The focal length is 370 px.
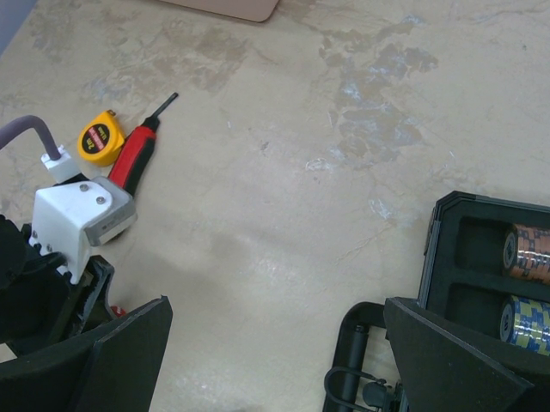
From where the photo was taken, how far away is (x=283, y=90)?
1.373ft

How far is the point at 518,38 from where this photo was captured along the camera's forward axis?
358 millimetres

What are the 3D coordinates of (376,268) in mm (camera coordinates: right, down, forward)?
(93, 57, 337)

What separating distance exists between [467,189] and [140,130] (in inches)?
14.09

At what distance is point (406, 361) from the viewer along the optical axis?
0.119 metres

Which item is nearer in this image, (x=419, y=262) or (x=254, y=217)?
(x=419, y=262)

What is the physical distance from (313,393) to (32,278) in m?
0.242

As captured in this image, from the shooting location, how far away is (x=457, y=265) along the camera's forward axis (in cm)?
27.4

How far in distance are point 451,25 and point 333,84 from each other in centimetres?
13.4

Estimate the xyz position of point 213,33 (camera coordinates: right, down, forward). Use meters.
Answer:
(-0.077, -0.216, 0.470)

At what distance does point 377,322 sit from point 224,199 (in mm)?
200

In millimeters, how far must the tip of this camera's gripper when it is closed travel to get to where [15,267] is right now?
154

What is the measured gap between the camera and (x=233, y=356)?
35.3 centimetres

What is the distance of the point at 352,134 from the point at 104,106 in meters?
0.326

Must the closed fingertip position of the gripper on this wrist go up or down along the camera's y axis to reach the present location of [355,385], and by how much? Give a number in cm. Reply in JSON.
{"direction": "down", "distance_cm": 10.8}

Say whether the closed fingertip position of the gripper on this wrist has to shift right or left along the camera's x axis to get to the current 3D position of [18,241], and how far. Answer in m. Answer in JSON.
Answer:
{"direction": "left", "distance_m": 0.145}

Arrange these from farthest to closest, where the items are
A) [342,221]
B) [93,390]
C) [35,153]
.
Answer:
[35,153] > [342,221] > [93,390]

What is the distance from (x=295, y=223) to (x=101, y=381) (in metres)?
0.292

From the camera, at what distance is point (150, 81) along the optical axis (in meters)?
0.479

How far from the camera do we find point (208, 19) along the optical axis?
1.576 feet

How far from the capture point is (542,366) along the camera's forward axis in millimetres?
67

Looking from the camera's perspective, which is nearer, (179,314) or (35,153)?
(179,314)

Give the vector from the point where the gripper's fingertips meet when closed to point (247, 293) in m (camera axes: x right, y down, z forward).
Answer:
(-0.027, 0.048, 0.220)

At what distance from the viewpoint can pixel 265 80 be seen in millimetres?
429

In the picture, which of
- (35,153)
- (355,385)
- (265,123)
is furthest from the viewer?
(35,153)

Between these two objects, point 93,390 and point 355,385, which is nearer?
point 93,390

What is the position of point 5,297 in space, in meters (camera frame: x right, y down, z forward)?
(-0.177, 0.060, 0.246)
